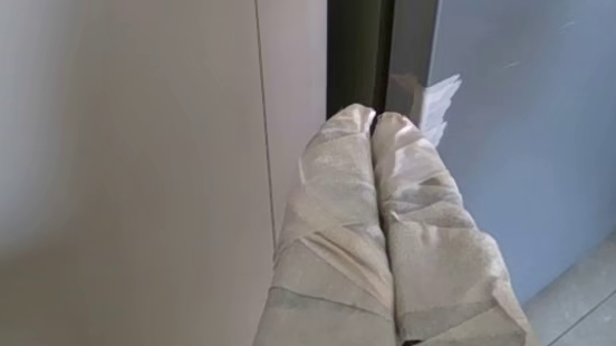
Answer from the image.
Question: What's the range from the camera to the grey bottom fridge door at column 573, row 45? In cm, please. Answer in JSON.
Answer: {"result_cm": 71.9}

Question: What's the range from the camera to the spot at column 130, row 39? In cm, please. Answer in JSON.
Answer: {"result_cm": 48.3}

Question: What's the range from the camera to the spot at column 20, row 142? In cm, please. Answer in JSON.
Answer: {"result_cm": 47.8}

Question: What's the range from the camera to the spot at column 265, row 147? In cm, please. Answer in JSON.
Answer: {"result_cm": 65.3}

